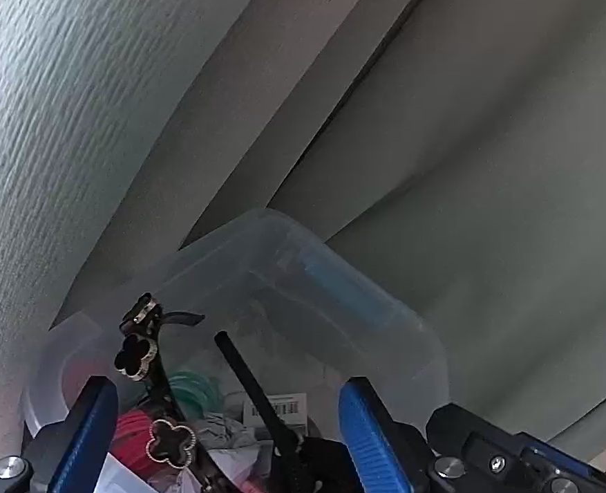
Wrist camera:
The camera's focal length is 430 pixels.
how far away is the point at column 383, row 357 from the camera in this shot 0.384 metres
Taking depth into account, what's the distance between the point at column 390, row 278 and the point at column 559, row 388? 0.254 metres
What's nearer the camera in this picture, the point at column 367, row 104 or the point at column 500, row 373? the point at column 367, row 104
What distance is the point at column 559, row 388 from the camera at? 0.421 metres
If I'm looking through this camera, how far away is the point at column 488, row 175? 0.379 metres
